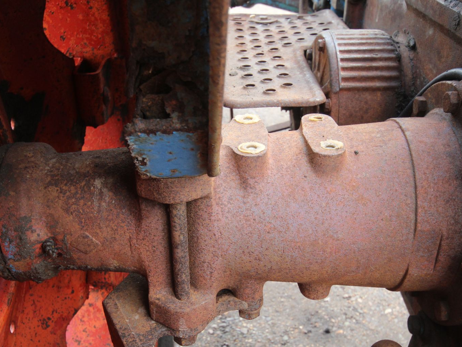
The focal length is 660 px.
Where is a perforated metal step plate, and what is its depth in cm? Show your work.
Pixel: (274, 59)
Endpoints: (224, 105), (328, 10)
Span in pixels = √((328 − 224)² + (105 − 10)²) = 141 px
True span ≈ 23.0 cm
Distance from the camera = focal length × true span ÷ span in pixels = 660 × 23.0 ÷ 141 = 107.7 cm
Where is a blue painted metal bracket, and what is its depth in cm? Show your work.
Pixel: (169, 153)
Endpoints: (131, 152), (207, 155)
Span in pixels = √((207 − 131)² + (155 − 152)²) = 76 px
True span ≈ 6.8 cm
Distance from the camera = focal length × true span ÷ span in pixels = 660 × 6.8 ÷ 76 = 59.1 cm
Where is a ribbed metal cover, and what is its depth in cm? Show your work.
Pixel: (366, 59)
Endpoints: (331, 32), (399, 85)
Span in pixels = √((399 − 331)² + (85 − 32)²) = 86 px
True span ≈ 12.7 cm
Distance from the camera = focal length × true span ÷ span in pixels = 660 × 12.7 ÷ 86 = 97.5 cm
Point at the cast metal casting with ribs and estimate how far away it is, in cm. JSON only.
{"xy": [237, 219], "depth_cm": 69.0}
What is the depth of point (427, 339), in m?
0.839
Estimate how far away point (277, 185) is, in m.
0.693
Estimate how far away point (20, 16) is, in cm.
87.2
